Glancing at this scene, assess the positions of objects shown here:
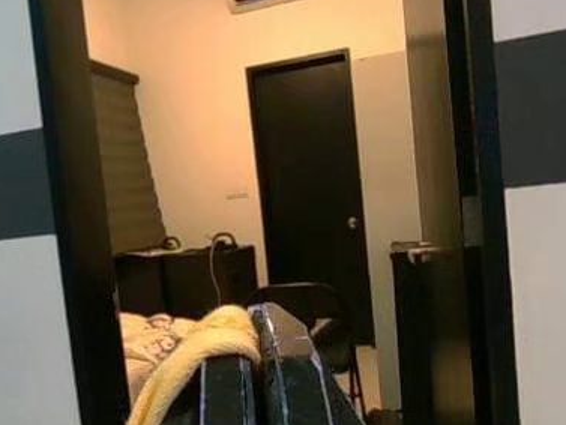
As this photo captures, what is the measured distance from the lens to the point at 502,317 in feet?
3.19

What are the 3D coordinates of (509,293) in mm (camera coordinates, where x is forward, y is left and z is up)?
(964, -343, -125)

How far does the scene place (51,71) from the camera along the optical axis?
3.682 feet

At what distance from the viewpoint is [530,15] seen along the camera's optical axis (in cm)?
91.7

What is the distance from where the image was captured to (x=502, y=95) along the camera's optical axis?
0.94 m

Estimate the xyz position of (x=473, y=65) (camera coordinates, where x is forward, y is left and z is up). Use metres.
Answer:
(0.942, -0.276, 0.214)

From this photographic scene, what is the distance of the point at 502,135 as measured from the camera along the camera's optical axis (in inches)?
37.10

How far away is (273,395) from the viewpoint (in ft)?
0.26

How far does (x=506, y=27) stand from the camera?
3.041 ft

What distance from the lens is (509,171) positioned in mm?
944

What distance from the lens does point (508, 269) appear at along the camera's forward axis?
961mm

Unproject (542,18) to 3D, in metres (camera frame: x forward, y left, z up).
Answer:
(0.913, -0.360, 0.270)
